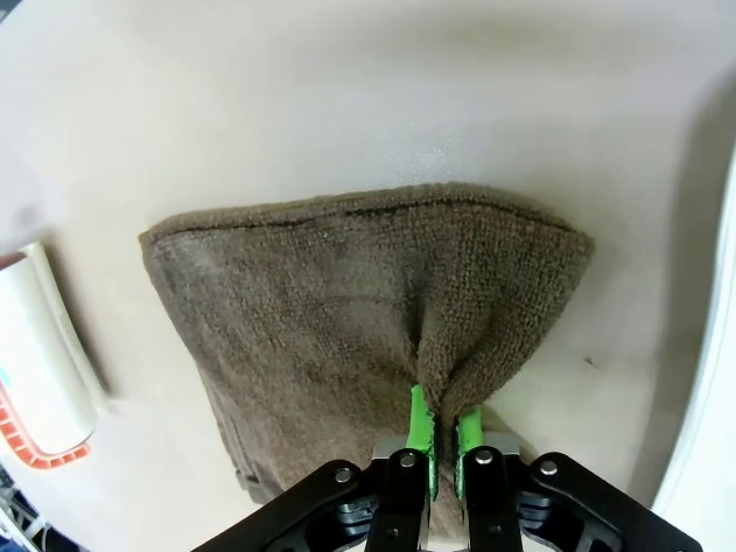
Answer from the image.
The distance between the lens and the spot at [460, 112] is 115 mm.
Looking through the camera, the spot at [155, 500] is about 260 mm away.
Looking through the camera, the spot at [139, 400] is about 211 mm away.
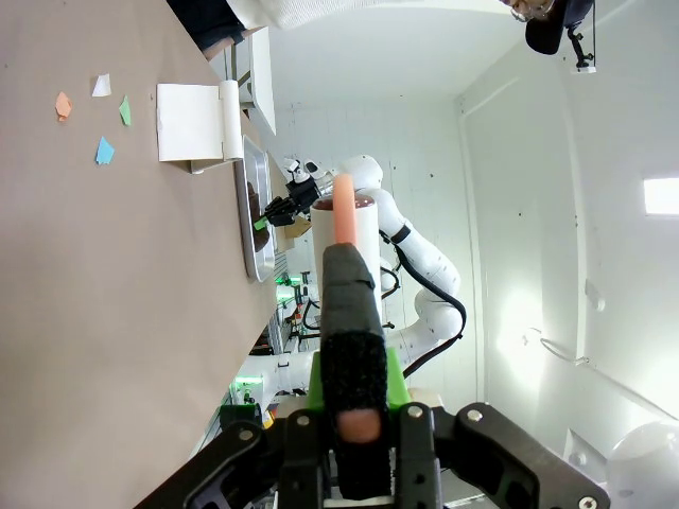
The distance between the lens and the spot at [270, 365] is 1148 mm.
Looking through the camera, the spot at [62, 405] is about 202 mm away.
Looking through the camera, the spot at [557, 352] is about 2638 mm away.
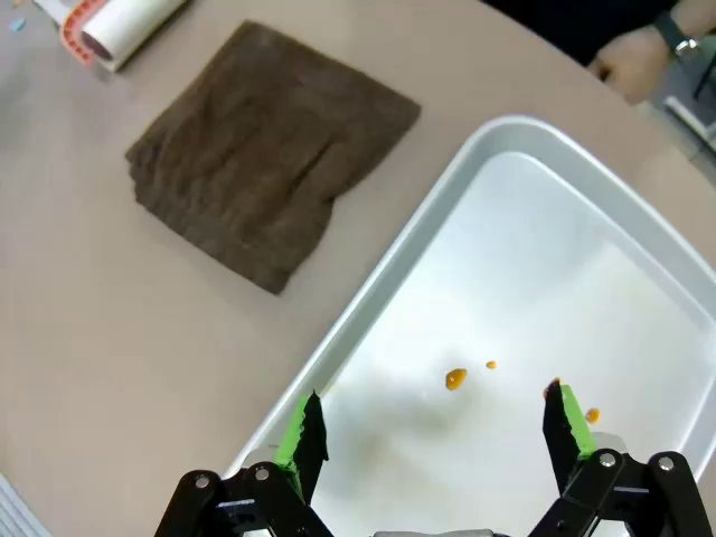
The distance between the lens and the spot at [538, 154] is 255 mm.
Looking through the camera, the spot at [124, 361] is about 246 mm away.
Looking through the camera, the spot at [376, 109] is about 260 mm away.
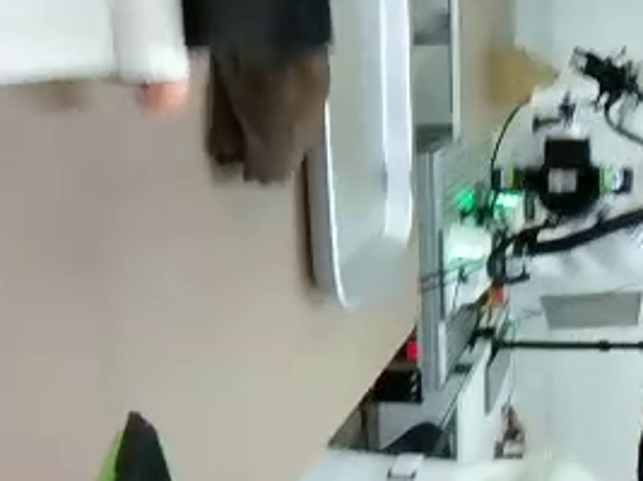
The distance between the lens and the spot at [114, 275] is 465 mm.
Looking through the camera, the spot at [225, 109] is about 579 mm away.
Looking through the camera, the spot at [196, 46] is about 329 mm away.
